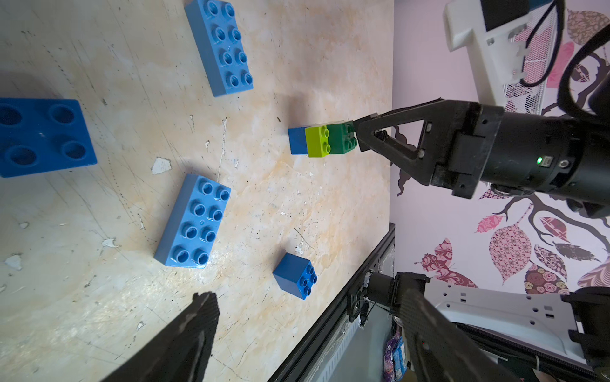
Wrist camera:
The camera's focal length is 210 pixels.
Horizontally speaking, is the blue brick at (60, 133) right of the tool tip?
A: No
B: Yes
A
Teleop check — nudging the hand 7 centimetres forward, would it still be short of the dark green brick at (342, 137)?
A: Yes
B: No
A
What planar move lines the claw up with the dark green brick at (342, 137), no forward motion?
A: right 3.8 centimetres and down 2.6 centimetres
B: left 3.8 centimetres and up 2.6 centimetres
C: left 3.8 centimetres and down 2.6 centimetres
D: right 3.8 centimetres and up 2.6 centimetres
D
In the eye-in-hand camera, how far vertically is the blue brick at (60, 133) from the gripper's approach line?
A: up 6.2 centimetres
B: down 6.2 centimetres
A
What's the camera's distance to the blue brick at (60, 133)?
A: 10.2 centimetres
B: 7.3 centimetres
A
